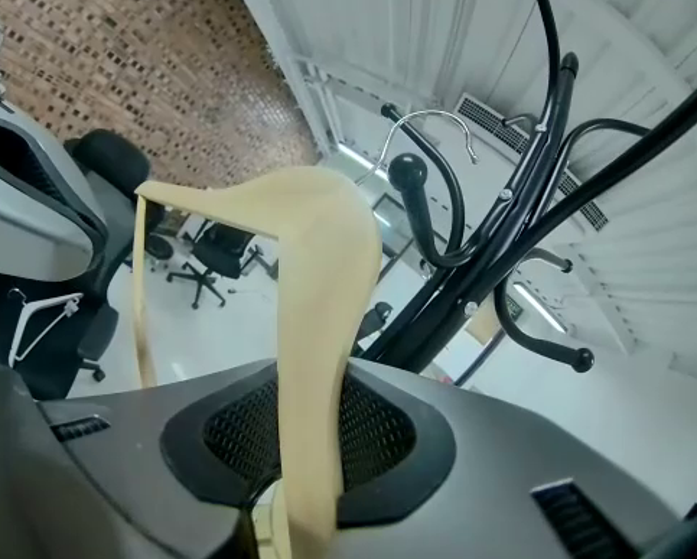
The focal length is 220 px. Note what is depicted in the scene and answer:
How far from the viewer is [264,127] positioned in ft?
10.303

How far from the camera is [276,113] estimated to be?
3109 mm

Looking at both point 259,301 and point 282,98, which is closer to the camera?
point 282,98

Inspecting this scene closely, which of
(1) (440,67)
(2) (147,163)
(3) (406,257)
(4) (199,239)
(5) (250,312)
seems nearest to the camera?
(2) (147,163)

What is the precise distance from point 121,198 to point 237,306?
295.0cm

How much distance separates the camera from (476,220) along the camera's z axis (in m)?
4.640

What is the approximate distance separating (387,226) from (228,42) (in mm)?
5593

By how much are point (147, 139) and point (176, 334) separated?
7.700ft

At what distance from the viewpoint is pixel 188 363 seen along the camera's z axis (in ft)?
6.099

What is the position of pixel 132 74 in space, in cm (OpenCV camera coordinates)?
(-203.1, -193.5, 87.3)

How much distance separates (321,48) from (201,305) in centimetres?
428.4

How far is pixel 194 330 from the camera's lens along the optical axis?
2.209m

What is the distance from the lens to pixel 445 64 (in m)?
1.640

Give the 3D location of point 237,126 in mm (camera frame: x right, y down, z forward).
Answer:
(-1680, -2379, 2614)

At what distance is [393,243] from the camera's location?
6.302 m

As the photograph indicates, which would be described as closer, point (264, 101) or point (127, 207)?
point (127, 207)

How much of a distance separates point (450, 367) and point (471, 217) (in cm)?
420.1

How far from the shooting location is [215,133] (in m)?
2.376

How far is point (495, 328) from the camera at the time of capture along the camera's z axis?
612.8cm

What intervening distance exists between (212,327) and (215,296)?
671 mm

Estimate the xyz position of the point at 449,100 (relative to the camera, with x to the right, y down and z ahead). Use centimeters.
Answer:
(135.3, -208.5, 210.4)

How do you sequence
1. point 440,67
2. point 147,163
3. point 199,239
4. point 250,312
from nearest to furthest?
1. point 147,163
2. point 440,67
3. point 199,239
4. point 250,312

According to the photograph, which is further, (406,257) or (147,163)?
(406,257)
